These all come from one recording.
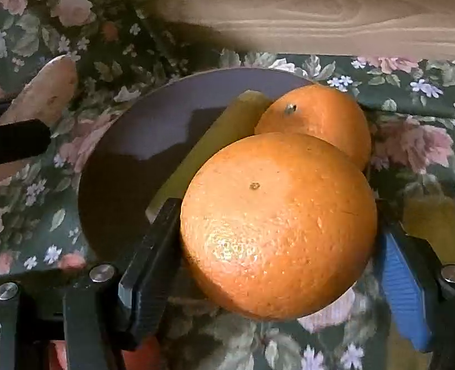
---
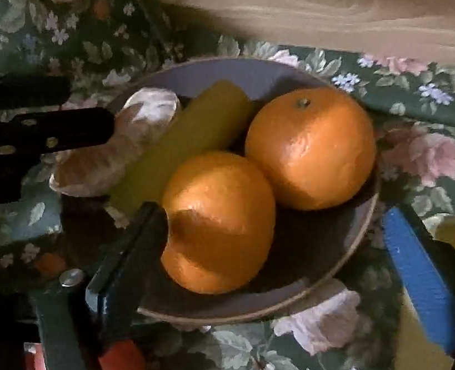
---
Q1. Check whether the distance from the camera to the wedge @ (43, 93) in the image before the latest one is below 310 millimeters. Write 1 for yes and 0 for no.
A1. 1

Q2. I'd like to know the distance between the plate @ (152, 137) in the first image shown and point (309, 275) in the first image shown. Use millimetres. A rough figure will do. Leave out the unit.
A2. 204

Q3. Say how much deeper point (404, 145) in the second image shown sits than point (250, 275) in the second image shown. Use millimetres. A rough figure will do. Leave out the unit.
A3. 66

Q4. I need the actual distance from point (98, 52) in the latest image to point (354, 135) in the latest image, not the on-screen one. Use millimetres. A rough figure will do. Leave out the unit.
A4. 240

